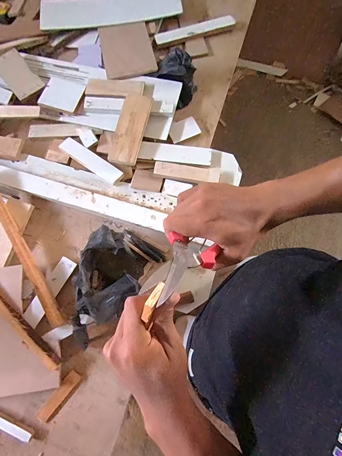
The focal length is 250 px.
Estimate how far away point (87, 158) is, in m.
0.760
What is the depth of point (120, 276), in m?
0.517
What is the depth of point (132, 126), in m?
0.746
